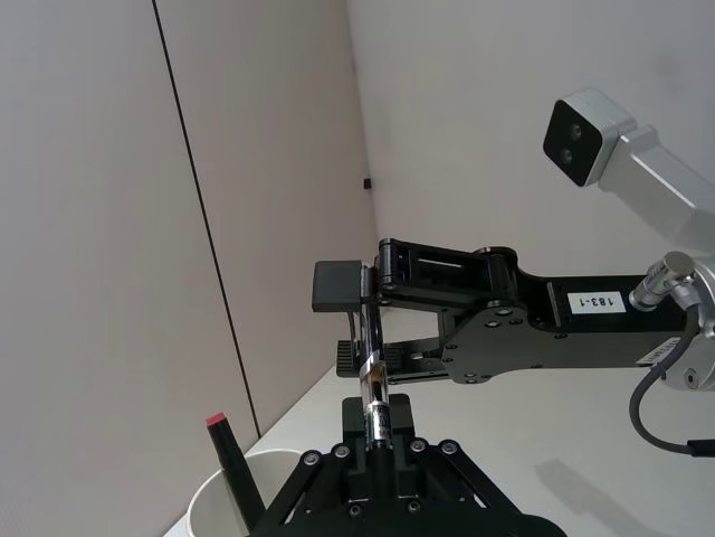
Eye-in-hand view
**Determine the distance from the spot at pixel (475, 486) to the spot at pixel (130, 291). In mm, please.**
roughly 350 millimetres

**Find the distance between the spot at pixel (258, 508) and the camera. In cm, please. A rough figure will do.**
roughly 29 centimetres

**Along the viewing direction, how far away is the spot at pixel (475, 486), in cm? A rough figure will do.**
roughly 12 centimetres

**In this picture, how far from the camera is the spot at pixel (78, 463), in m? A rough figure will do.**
roughly 0.34 metres

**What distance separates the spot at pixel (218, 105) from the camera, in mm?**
roughly 473 millimetres

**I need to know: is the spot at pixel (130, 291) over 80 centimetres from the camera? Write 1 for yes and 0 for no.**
0

